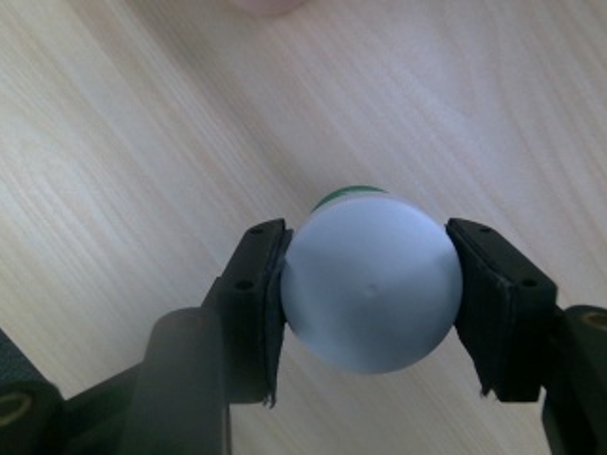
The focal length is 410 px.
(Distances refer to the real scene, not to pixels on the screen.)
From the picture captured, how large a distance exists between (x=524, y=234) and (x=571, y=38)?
0.085 metres

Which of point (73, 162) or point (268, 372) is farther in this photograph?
point (73, 162)

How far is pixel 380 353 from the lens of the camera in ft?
0.287

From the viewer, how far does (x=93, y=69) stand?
0.183 metres

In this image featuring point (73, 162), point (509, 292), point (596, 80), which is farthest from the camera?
point (73, 162)

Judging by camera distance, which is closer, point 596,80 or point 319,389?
point 596,80

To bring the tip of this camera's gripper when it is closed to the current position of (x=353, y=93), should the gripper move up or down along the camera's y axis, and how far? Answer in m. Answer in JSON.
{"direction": "up", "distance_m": 0.064}

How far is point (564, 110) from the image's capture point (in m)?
0.171

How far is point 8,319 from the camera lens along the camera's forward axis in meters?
0.208

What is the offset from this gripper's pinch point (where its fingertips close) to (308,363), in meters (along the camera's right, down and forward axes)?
(-0.013, 0.060, 0.091)

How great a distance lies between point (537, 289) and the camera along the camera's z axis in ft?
0.225

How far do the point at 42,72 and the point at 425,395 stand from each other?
0.231 metres

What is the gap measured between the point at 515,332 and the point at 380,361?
2.9 cm

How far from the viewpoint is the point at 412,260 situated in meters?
0.085

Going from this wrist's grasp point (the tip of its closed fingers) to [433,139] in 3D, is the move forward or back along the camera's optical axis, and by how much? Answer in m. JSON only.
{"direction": "forward", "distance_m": 0.066}

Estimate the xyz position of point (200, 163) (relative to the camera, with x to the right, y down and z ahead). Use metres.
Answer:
(-0.046, -0.028, 0.187)

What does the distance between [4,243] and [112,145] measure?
0.072 metres

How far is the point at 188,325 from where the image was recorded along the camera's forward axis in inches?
2.74

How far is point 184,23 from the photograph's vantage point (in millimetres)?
176

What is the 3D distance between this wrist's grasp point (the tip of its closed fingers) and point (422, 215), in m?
0.028

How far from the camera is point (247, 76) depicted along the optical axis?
17.9 centimetres

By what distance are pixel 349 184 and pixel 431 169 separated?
0.121ft

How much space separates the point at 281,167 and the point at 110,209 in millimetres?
81

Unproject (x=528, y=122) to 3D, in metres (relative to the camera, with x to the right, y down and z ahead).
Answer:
(0.098, -0.046, 0.173)

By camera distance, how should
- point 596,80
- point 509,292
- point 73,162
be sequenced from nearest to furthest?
1. point 509,292
2. point 596,80
3. point 73,162

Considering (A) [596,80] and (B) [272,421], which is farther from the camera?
(B) [272,421]

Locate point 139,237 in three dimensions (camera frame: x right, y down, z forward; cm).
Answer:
(-7.6, 0.5, 19.6)
